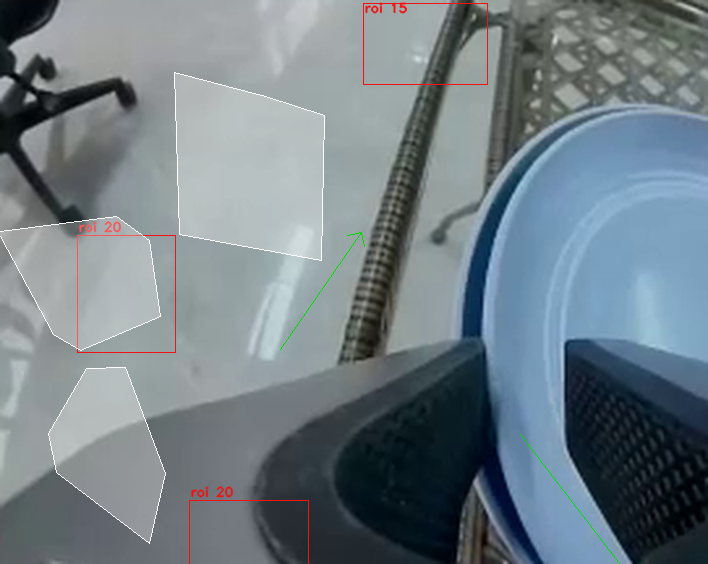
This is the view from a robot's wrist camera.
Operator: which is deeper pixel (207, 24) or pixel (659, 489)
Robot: Pixel (207, 24).
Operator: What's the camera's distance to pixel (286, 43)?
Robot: About 1.143 meters.
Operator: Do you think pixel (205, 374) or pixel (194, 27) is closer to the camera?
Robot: Pixel (205, 374).
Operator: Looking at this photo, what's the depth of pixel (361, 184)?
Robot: About 0.965 meters.
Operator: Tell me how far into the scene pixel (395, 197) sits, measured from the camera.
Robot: About 0.185 meters.
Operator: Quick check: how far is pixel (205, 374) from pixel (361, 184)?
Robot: About 0.526 meters.
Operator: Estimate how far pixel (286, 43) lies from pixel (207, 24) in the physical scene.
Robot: About 0.297 meters.
